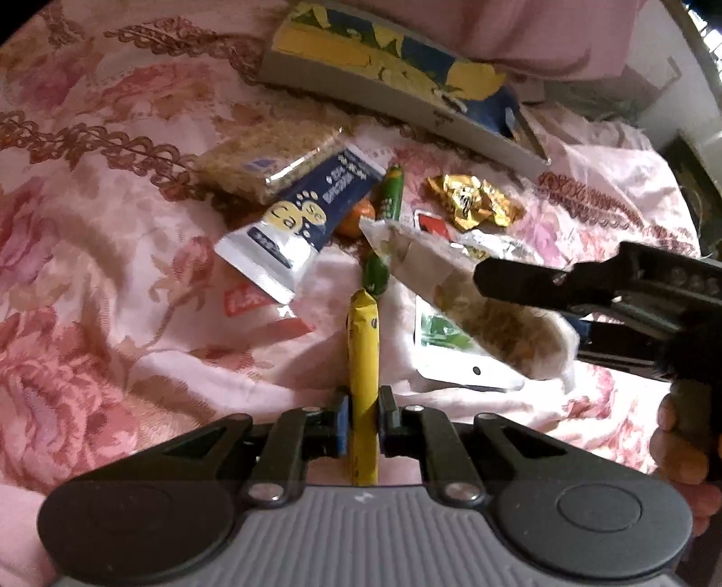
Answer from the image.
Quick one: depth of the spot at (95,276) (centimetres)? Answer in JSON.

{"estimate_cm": 14.4}

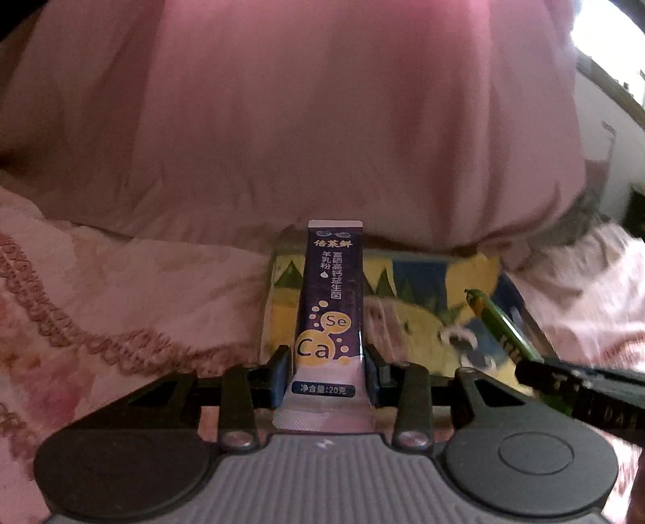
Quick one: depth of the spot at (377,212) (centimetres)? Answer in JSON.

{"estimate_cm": 49.9}

